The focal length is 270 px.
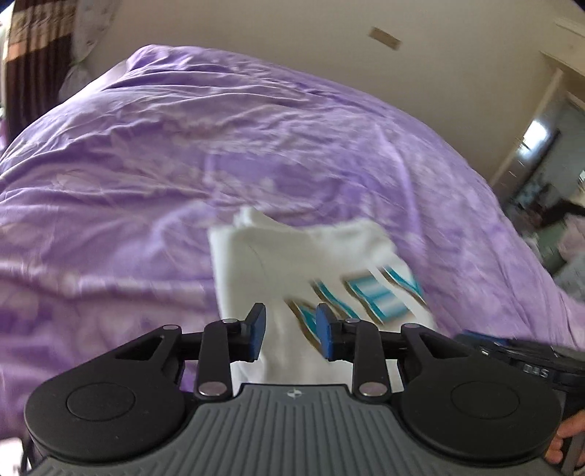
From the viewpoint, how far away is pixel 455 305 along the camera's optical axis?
39.3 centimetres

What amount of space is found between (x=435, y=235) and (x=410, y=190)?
0.13 m

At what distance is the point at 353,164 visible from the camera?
1.888 ft

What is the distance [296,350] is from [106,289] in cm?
17.4

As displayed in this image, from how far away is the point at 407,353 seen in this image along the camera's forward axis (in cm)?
8.2

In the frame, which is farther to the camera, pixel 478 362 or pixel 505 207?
pixel 505 207

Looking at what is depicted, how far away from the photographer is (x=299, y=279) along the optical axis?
0.29 m

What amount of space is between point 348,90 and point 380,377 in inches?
49.96

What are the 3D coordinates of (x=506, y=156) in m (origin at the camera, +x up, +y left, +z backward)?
(0.949, -2.292, -2.156)

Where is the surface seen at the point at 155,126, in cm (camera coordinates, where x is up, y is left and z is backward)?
(19.5, 23.0, -38.0)

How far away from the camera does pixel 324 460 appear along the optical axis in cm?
4.0

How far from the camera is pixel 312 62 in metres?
1.57

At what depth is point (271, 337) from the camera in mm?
212

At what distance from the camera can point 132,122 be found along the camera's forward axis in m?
0.35

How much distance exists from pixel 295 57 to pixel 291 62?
4.8cm

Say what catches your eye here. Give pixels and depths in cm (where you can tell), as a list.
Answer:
- purple bedspread (146, 164): 34.1 cm
- beige wall (292, 44): 145.9 cm
- small white garment (292, 256): 30.9 cm
- doorway (537, 164)

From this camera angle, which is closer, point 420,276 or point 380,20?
point 420,276

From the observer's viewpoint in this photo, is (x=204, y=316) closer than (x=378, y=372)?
No
